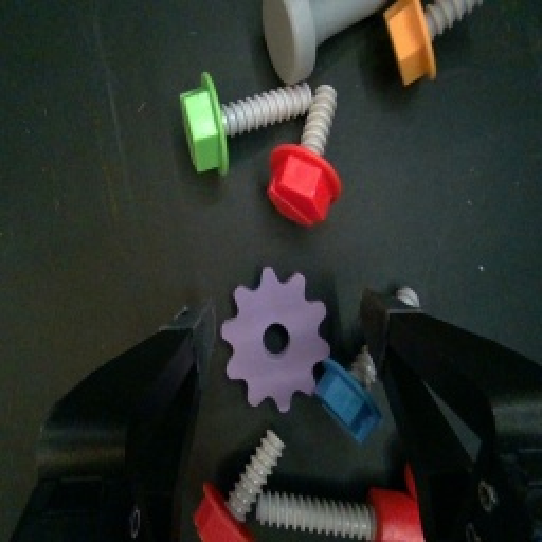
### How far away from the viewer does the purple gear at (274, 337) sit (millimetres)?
163

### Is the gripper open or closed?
The gripper is open, with a gap between its two black fingers.

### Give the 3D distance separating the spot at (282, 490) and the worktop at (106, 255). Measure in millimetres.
122

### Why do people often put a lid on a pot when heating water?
The lid keeps heat and steam in, so the water boils sooner.

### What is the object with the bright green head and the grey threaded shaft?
It is a toy-like bolt with a green hexagonal head.

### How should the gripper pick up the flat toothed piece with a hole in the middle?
Grip it gently by opposite edges, keeping the fingers clear of the bolt lying beside it.

